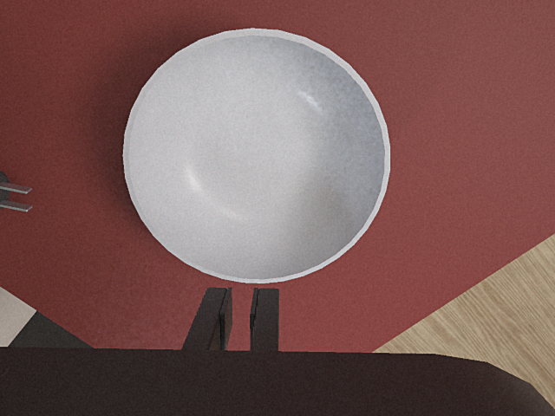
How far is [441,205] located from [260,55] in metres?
0.16

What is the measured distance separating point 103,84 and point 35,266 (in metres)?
0.15

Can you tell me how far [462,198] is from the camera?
26.8 cm

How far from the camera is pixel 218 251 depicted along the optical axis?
24.9cm

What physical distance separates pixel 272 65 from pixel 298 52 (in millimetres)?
20

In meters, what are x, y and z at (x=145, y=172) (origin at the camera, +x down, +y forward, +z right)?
(-0.020, 0.223, -0.076)

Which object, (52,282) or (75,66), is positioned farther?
(52,282)

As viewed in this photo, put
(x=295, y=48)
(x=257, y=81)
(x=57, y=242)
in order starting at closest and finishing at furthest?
1. (x=295, y=48)
2. (x=257, y=81)
3. (x=57, y=242)

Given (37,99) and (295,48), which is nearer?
(295,48)

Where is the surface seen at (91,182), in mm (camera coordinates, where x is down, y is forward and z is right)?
(-17, 255, -123)

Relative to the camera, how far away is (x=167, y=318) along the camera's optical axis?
304mm

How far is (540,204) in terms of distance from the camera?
0.27 meters

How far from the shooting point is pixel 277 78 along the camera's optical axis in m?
0.22

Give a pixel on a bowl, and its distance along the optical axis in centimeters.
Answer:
(257, 155), 24.7 centimeters

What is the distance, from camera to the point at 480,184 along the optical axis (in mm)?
264

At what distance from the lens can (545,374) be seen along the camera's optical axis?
5.199ft

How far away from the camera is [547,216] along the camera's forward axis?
0.906ft
